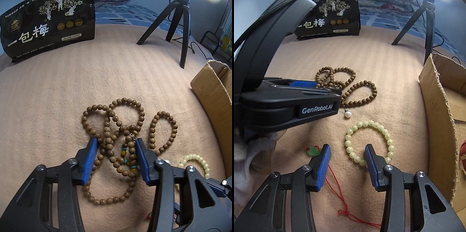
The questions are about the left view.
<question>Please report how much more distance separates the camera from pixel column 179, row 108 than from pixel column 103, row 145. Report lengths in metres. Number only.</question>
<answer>0.031</answer>
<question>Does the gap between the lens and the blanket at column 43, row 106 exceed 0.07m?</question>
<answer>yes</answer>
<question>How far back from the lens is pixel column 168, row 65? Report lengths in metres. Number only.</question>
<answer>0.193</answer>
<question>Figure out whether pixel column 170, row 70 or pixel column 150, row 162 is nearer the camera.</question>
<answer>pixel column 150, row 162</answer>
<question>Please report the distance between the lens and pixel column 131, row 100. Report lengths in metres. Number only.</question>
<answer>0.141</answer>
